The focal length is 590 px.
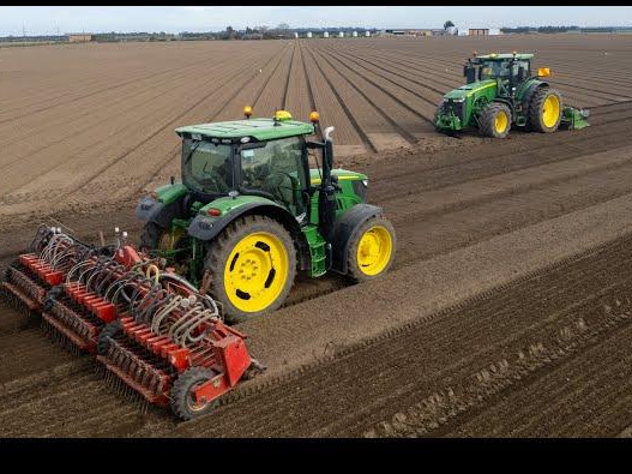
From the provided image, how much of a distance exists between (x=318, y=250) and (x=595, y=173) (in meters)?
8.19

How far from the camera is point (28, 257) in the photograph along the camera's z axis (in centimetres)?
704

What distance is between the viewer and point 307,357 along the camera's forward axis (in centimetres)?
570

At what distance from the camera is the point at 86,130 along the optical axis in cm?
1885

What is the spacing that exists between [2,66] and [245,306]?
164 ft

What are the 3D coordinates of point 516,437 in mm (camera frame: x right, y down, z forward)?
(1518, 1517, 4536)

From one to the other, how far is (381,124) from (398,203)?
361 inches

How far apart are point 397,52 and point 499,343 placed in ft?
215

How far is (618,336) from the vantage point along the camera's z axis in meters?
5.91

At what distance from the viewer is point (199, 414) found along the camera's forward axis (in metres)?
4.84

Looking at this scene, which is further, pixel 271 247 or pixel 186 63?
pixel 186 63

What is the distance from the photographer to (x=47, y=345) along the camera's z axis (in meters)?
5.99

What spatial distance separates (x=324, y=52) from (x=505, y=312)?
6600 centimetres

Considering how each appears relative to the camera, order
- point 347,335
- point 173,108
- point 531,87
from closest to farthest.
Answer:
point 347,335
point 531,87
point 173,108

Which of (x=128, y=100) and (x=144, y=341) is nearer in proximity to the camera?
(x=144, y=341)

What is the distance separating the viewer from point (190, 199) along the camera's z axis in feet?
22.8

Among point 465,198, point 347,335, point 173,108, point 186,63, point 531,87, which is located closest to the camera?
point 347,335

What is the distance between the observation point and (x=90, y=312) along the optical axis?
5.98m

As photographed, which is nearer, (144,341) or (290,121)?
(144,341)

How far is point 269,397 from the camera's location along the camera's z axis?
5105 mm

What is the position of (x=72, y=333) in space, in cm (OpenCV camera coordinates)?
(-238, 94, 584)

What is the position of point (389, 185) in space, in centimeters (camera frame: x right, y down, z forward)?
(149, -105, 1206)

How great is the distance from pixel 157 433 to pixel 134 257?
6.95 ft
